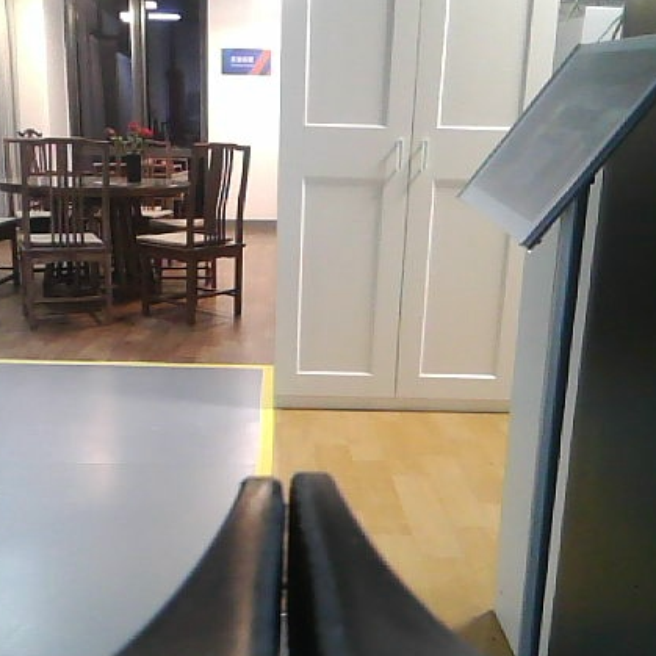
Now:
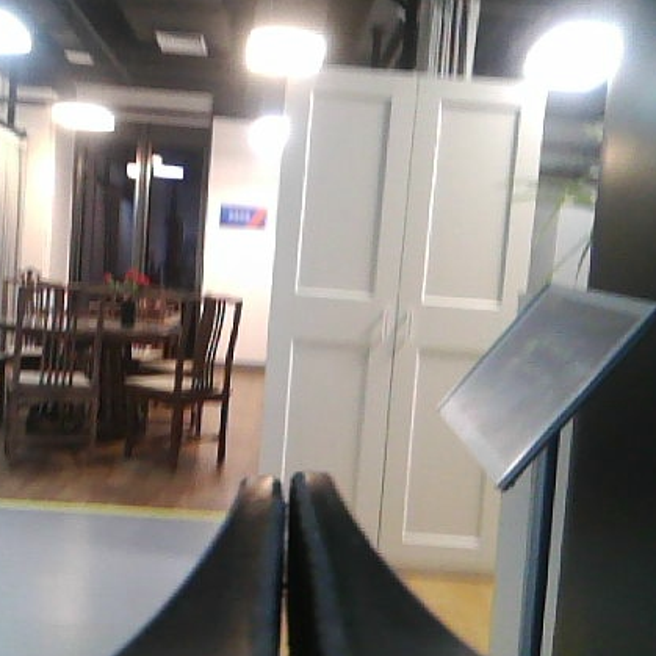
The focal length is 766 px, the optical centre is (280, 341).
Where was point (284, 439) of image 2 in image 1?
[299, 281]
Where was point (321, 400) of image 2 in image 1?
[335, 240]
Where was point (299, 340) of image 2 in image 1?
[311, 178]
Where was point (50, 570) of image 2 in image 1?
[79, 417]
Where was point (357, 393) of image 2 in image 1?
[372, 231]
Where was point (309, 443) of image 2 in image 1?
[324, 287]
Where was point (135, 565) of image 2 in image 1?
[160, 410]
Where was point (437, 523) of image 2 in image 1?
[455, 357]
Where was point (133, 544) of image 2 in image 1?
[157, 391]
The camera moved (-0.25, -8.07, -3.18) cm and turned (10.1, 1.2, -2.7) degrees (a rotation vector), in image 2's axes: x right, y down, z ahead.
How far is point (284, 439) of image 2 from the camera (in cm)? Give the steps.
Match in image 1: (299, 281)
Lens distortion: small
Corrected for the turn = (299, 281) rotated by (-10.1, -1.2, 2.7) degrees = (283, 417)
Shift in y = 417 - 439 = -22 px
Pixels from centre = 417 - 341 = 76 px
Depth = (focal length × move down - pixels from centre × move ahead) / shift = (766 × (-8.07) - 76 × (-3.18)) / (-22) = (-6181.62 - (-241.68)) / (-22) = -5939.94 / (-22) = 270.0 cm
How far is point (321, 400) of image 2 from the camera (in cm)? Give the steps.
Match in image 1: (335, 240)
Lens distortion: small
Corrected for the turn = (335, 240) rotated by (-10.1, -1.2, 2.7) degrees = (320, 378)
Shift in y = 378 - 400 = -22 px
Pixels from centre = 378 - 341 = 37 px
Depth = (focal length × move down - pixels from centre × move ahead) / shift = (766 × (-8.07) - 37 × (-3.18)) / (-22) = (-6181.62 - (-117.66)) / (-22) = -6063.96 / (-22) = 275.6 cm
